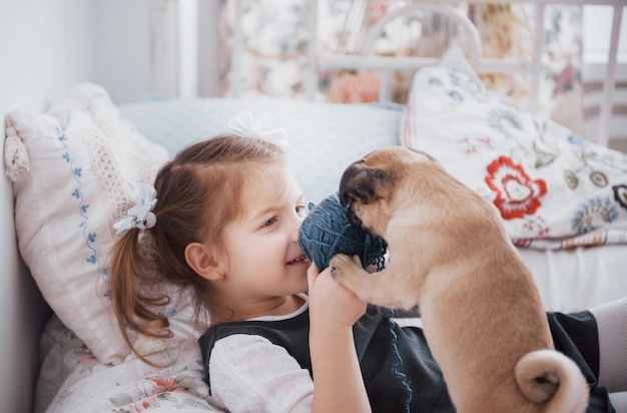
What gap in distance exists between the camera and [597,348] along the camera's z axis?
1096 millimetres

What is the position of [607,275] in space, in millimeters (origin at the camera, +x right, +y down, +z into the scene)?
(601, 140, 1323)

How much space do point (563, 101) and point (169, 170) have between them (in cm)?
189

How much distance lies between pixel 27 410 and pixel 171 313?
0.29 meters

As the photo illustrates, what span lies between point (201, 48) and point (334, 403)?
2.00 meters

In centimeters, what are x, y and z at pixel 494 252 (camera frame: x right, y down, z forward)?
(20, 5, 72)

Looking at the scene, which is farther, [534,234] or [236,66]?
[236,66]

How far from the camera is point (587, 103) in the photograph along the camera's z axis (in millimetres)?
2562

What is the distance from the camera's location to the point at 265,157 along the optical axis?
3.51 feet

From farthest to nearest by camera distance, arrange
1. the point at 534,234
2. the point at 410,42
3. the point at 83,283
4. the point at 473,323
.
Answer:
the point at 410,42, the point at 534,234, the point at 83,283, the point at 473,323

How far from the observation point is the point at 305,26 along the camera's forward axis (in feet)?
8.30

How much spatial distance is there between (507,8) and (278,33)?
2.84 feet

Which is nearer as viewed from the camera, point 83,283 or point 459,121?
point 83,283

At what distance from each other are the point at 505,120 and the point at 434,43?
97 cm

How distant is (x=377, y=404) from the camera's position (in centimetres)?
100

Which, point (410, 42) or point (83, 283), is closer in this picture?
point (83, 283)

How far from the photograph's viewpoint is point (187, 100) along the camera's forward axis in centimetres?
162

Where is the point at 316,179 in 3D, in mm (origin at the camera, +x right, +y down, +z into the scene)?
(5, -56, 1373)

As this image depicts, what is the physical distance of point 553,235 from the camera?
4.58 feet

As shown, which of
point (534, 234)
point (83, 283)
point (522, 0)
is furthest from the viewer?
point (522, 0)

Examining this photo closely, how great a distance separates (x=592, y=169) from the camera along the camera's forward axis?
4.78ft

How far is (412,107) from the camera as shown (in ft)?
5.12

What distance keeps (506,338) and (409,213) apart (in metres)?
0.17
